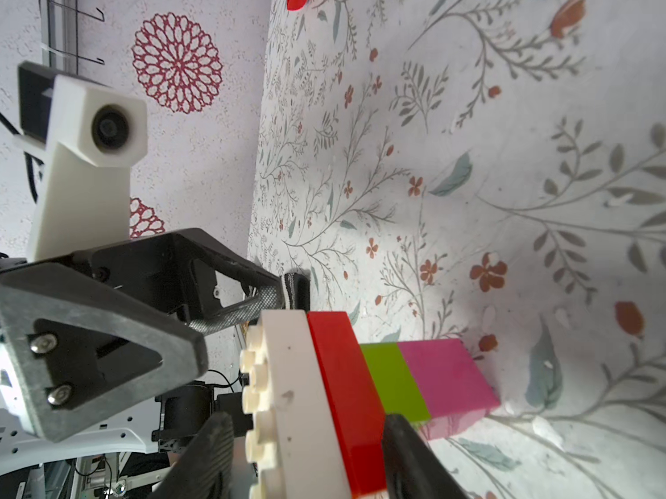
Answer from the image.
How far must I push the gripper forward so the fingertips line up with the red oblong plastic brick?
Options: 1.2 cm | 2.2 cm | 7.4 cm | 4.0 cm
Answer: 1.2 cm
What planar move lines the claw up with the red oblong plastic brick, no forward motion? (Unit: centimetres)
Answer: right 1.6 cm and up 0.2 cm
